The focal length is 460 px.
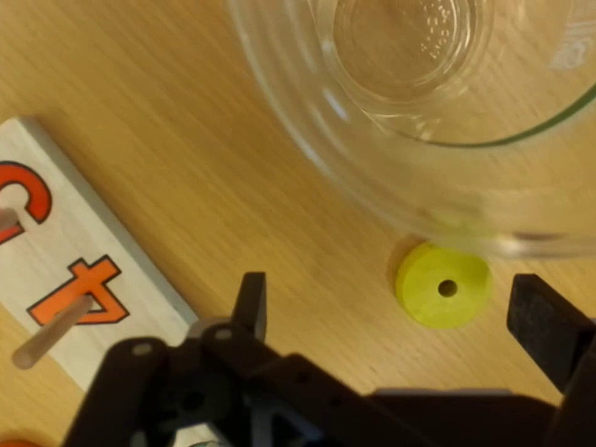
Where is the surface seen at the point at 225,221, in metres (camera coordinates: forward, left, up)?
(0.180, 0.029, 0.001)

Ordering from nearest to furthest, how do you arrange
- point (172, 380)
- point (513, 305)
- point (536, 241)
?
point (172, 380) → point (513, 305) → point (536, 241)

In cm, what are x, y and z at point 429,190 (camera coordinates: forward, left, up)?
(17.6, -5.1, 1.3)

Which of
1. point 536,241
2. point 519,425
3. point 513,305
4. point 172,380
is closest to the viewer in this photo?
point 519,425

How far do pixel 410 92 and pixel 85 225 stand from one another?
129mm

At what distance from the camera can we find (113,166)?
0.573ft

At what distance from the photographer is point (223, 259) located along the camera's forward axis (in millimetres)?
185

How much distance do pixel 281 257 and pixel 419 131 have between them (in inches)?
2.86

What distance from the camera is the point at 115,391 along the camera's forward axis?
93mm

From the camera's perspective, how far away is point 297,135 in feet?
0.560

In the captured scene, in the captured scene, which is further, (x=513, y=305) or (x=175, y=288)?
(x=175, y=288)

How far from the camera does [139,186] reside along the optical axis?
177mm

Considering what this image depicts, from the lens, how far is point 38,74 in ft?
0.544

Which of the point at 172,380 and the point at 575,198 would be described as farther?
the point at 575,198

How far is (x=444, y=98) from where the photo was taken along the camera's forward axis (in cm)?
16.6

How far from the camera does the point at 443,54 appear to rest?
0.533 ft

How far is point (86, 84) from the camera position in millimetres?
167

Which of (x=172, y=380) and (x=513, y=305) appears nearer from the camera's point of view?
(x=172, y=380)

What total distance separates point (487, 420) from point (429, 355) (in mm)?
112

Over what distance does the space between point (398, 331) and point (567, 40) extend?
0.127 meters

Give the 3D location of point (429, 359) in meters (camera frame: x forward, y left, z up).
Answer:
(0.197, -0.057, -0.059)

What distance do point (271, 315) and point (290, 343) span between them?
0.050 ft

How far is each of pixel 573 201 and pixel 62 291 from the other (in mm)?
201
